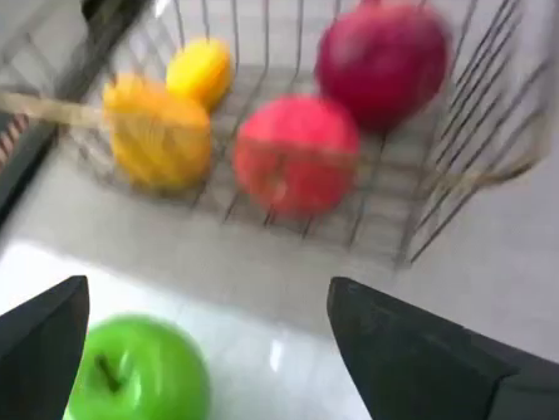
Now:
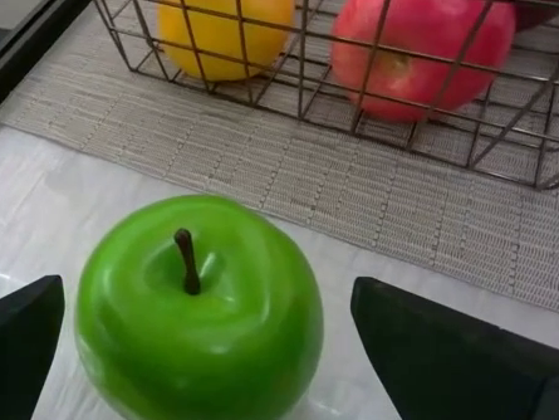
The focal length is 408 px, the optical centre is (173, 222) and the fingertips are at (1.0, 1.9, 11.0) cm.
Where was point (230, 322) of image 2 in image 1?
[137, 410]
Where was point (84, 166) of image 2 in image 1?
[71, 264]
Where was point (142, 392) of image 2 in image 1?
out of view
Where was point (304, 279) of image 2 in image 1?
[192, 373]
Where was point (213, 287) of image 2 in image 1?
[127, 385]
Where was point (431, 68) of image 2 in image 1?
[297, 184]
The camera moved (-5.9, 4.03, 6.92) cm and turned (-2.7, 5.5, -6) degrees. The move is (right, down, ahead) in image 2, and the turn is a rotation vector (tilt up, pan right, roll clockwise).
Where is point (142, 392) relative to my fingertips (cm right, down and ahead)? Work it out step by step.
Match in image 1: out of view, so can't triangulate
Depth by eye ≈ 10.2 cm
Right of the camera = (x - centre x) * depth / focal length = (142 - 173) * 10.2 / 408 = -0.8 cm
Down from the camera = (y - centre y) * depth / focal length = (392 - 222) * 10.2 / 408 = 4.2 cm
From the fingertips = (right, down, depth) - fingertips = (-0.8, 4.2, 10.2) - (1.0, 1.9, 11.0) = (-1.8, 2.3, -0.8) cm
Would closing now pinch that exact spot? no
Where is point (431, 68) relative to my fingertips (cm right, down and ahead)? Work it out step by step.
Match in image 1: (297, 184)
Lens distortion: small
Without the rotation = (297, 184) rotated by (2.7, -5.5, 6) degrees = (260, 177)
Shift in x = 260 - 431 = -171 px
Pixels from centre = 260 - 173 = 87 px
Depth = (focal length * move right - pixels from centre * move ahead) / shift = (408 * (-5.9) - 87 * 6.92) / (-171) = (-2407.2 - 602.04) / (-171) = -3009.24 / (-171) = 17.6 cm
Right of the camera ≈ 11.3 cm
Down from the camera ≈ -6.7 cm
From the fingertips = (right, down, depth) - fingertips = (11.3, -6.7, 17.6) - (1.0, 1.9, 11.0) = (10.3, -8.6, 6.6) cm
Would closing now pinch that exact spot? no
